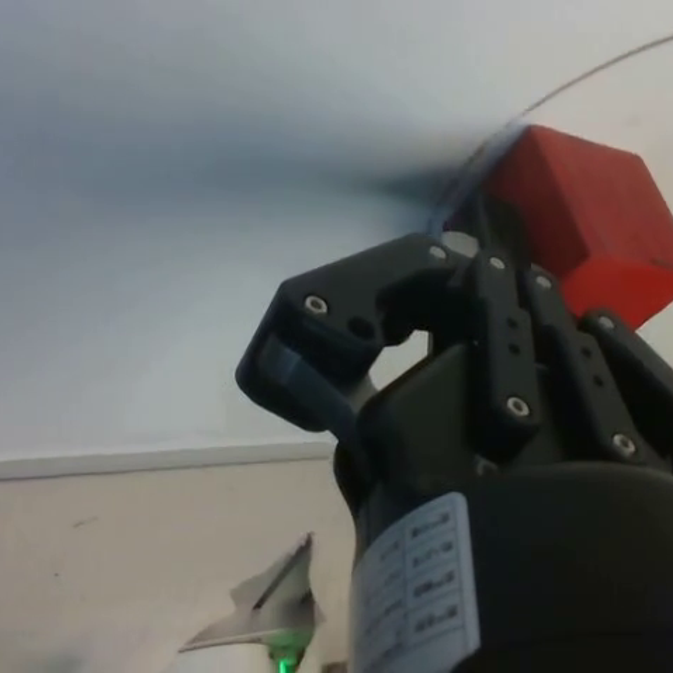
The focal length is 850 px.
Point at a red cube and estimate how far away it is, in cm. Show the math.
Location: (592, 215)
Opposite edges: (527, 129), (661, 308)
Apparent size = sqrt((661 - 527)**2 + (308 - 129)**2) = 224 px
True size ~ 6.6 cm
Depth = focal length * true size / apparent size = 850 * 6.6 / 224 = 25.0 cm
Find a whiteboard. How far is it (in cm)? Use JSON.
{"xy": [136, 210], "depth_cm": 25.3}
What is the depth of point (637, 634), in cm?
10.1
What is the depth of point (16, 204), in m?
0.24
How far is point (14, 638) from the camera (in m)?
0.60
